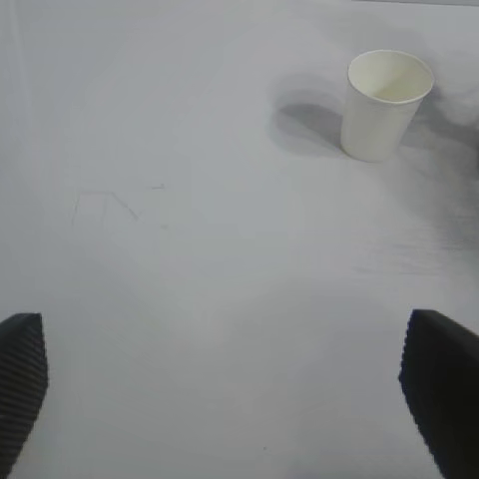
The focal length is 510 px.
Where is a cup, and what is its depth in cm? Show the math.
Pixel: (388, 80)
Endpoints: (380, 160), (394, 50)
Size in the image = sqrt((394 - 380)^2 + (160 - 50)^2) = 111 px
Actual size ≈ 10.1 cm
Depth = focal length * actual size / size in the image = 510 * 10.1 / 111 = 46.4 cm
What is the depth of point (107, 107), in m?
0.546
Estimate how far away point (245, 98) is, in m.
0.558
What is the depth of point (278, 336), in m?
0.391
